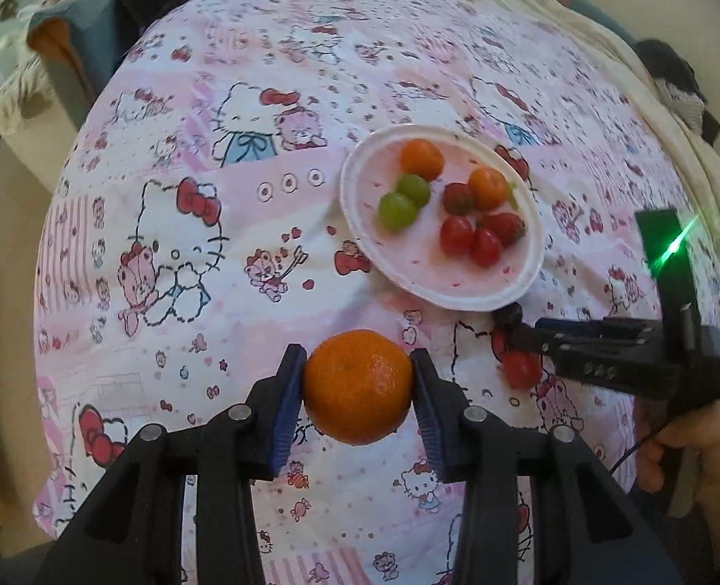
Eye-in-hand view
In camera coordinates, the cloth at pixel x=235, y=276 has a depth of 21.4 centimetres.
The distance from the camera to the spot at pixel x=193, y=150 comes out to 22.4 centimetres.
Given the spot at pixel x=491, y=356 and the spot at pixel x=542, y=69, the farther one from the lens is the spot at pixel x=542, y=69.
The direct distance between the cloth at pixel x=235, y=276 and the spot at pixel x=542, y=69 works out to 65.3 centimetres.
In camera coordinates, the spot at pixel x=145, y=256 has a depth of 19.8 centimetres.
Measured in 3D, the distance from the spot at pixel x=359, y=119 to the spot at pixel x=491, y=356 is 25.9 centimetres.
